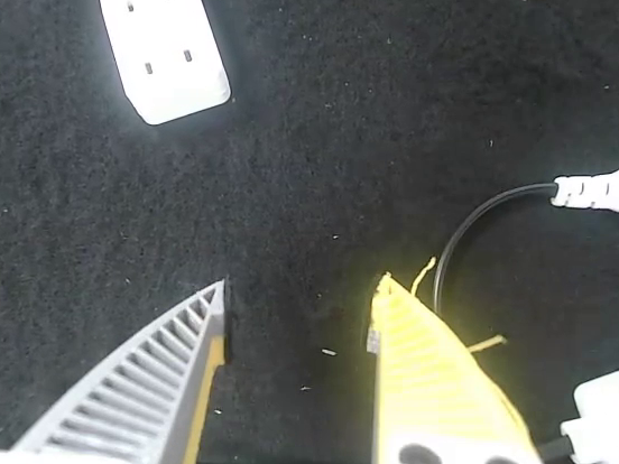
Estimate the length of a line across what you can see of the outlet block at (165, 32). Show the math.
True size ≈ 2.9 cm
Opposite edges: (112, 50), (208, 19)
Apparent size = √((208 - 112)² + (50 - 19)²) = 101 px
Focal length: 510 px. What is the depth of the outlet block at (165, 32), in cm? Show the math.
Depth = focal length × true size / apparent size = 510 × 2.9 / 101 = 14.6 cm
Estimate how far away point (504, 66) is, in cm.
17.5
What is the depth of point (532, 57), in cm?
17.5
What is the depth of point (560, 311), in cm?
15.5
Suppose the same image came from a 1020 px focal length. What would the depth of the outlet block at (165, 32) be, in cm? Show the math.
Depth = focal length × true size / apparent size = 1020 × 2.9 / 101 = 29.3 cm
